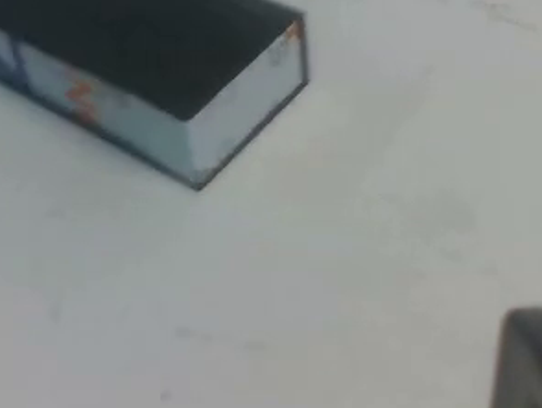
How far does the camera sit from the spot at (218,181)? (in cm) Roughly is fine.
43 cm
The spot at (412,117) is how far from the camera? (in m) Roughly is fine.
0.44 m
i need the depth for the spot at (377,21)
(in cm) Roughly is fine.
48 cm
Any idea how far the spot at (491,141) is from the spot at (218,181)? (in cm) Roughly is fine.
10 cm
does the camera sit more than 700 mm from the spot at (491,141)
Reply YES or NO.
NO
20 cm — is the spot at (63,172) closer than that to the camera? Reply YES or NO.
NO
